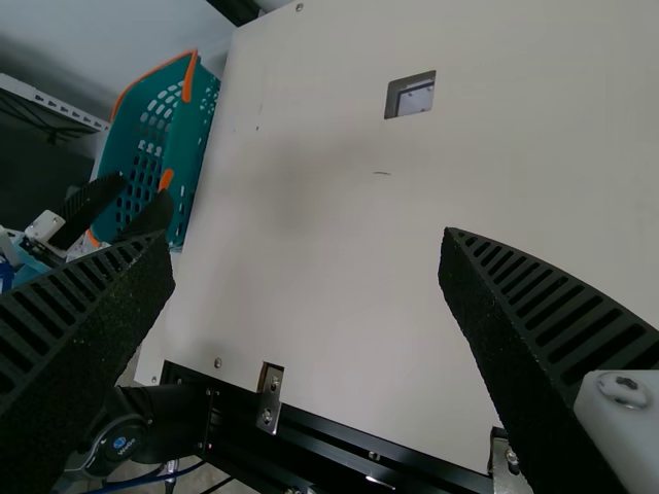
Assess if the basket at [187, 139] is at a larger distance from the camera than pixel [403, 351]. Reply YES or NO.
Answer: YES
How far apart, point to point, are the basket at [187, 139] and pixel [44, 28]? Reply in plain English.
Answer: Around 57.9 centimeters, point to point.
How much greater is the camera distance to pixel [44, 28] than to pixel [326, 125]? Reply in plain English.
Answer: Roughly 38.2 centimeters.
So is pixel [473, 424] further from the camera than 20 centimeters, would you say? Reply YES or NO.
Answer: YES
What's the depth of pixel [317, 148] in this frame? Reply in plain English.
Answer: It's 55.1 centimeters away.
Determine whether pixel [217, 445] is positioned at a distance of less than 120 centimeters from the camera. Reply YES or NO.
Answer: YES
